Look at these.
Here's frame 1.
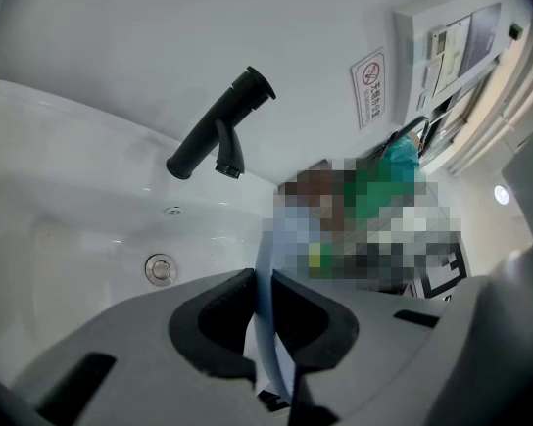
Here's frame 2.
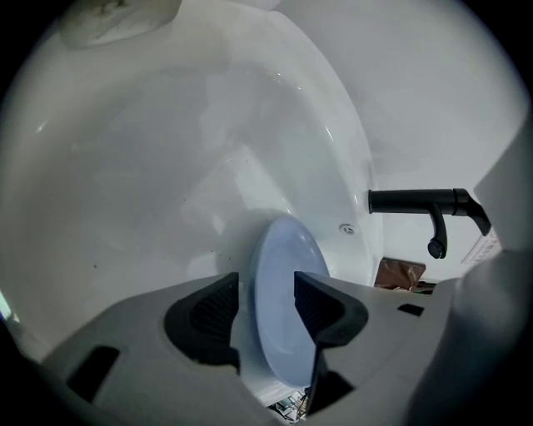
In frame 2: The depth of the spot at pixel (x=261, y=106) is 4.4 inches.
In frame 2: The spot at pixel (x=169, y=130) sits 3.9 inches from the camera.
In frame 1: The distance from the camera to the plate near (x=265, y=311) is 3.8 inches.
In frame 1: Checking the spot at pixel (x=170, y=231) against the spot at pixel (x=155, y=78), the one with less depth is the spot at pixel (x=155, y=78).
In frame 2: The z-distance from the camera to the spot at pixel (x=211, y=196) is 5.7 inches.
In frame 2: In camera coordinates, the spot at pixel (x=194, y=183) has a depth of 5.2 inches.
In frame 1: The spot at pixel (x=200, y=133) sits 6.5 inches from the camera.
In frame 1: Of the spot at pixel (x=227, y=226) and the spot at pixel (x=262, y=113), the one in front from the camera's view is the spot at pixel (x=262, y=113).
